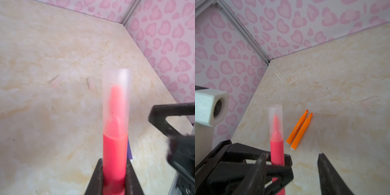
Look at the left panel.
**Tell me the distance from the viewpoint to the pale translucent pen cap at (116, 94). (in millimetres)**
Around 60mm.

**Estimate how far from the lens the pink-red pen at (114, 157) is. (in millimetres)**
Around 67mm.

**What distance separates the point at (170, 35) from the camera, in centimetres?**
Around 59.8cm.

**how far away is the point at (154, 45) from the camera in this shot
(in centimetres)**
Around 66.9cm.

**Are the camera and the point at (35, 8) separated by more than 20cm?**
Yes.

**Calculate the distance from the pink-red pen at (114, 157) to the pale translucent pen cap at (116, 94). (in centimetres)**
Around 3.4cm.

